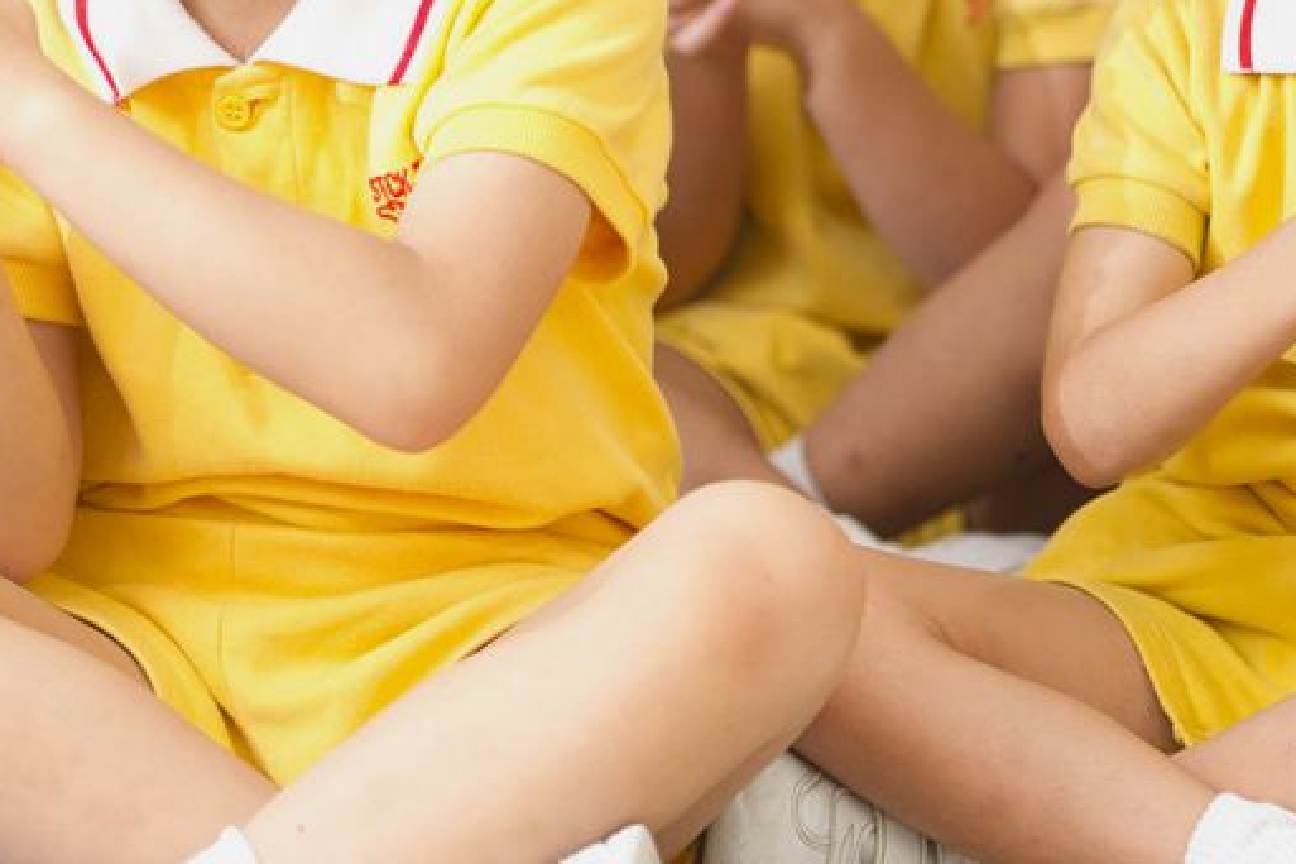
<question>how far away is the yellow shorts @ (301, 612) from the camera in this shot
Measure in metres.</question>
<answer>1.74</answer>
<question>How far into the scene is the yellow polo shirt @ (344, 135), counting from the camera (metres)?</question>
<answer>1.76</answer>
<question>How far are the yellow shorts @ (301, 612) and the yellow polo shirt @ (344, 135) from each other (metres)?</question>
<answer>0.15</answer>
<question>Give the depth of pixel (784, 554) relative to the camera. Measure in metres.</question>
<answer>1.69</answer>
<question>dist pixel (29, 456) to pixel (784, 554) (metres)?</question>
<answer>0.24</answer>
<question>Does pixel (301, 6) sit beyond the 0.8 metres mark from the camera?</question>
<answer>Yes.</answer>
